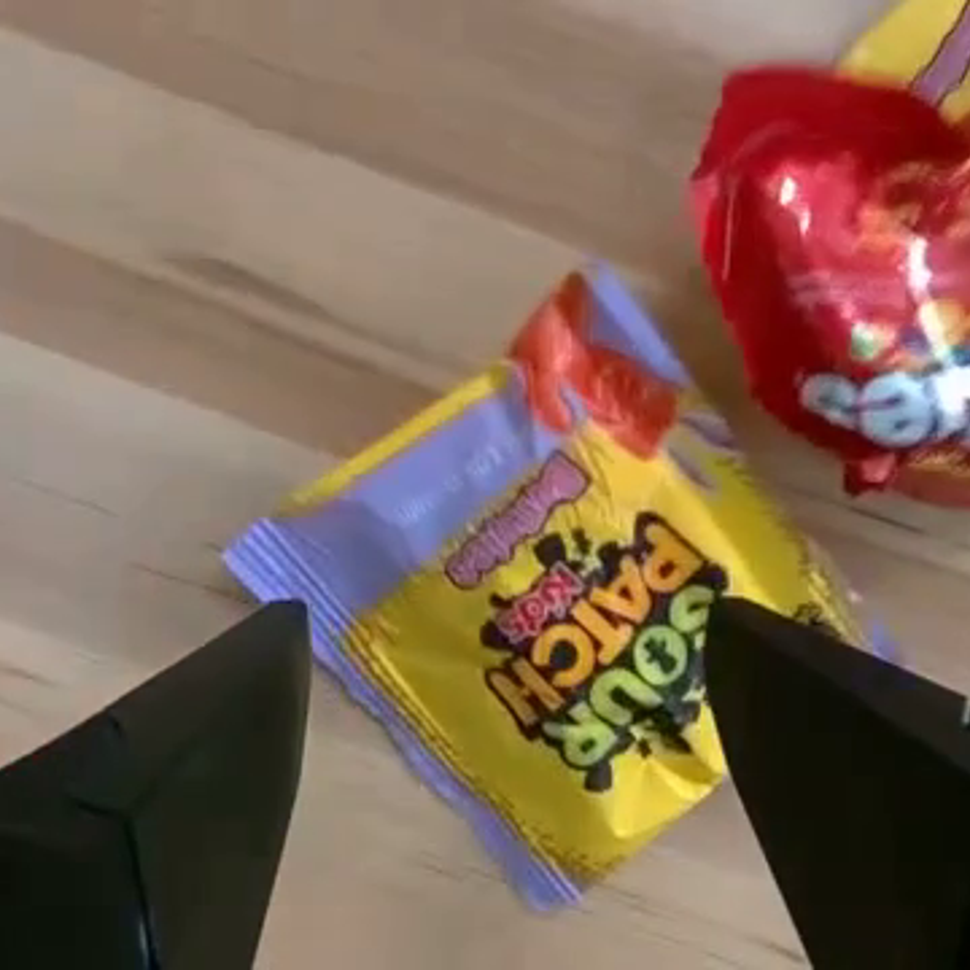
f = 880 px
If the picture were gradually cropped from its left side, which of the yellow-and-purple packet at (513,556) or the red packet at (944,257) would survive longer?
the red packet
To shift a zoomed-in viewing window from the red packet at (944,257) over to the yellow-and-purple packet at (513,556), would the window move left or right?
left
